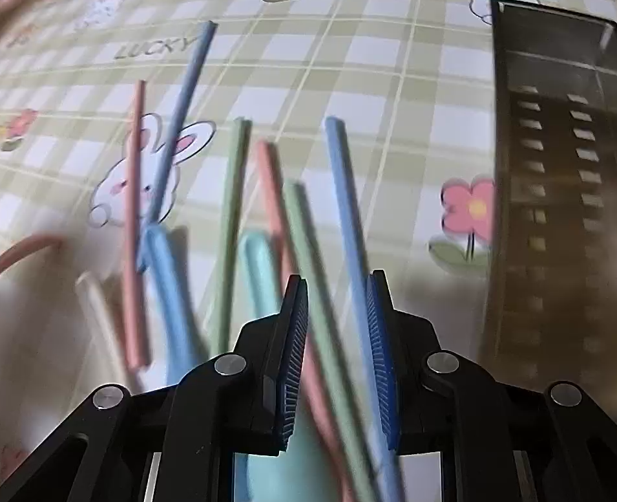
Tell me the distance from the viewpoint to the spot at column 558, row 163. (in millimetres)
~192 millimeters
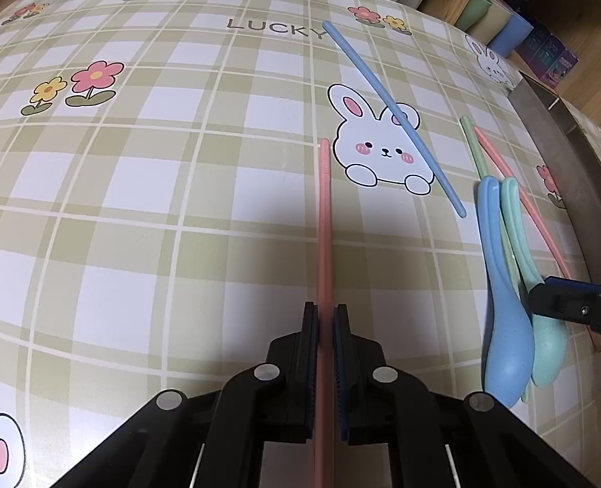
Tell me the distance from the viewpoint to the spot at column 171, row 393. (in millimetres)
~70 millimeters
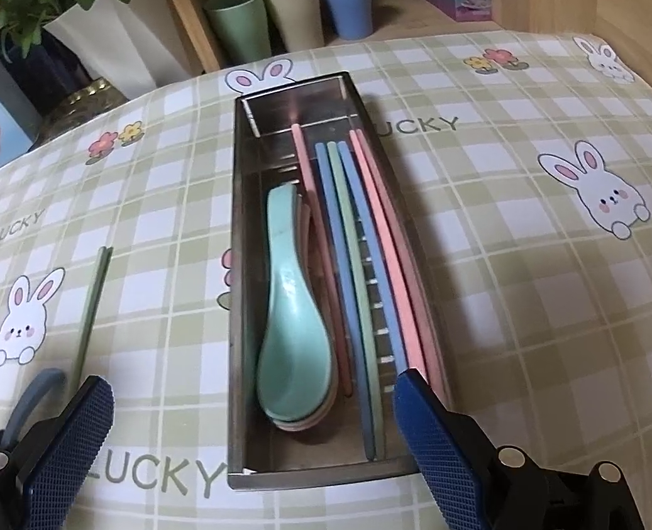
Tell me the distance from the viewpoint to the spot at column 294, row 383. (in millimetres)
~167 millimeters
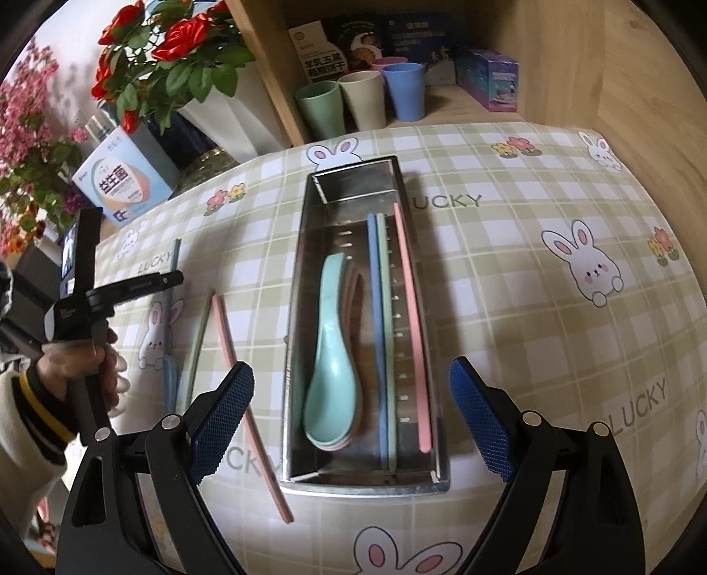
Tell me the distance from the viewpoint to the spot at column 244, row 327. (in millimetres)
~244 millimeters
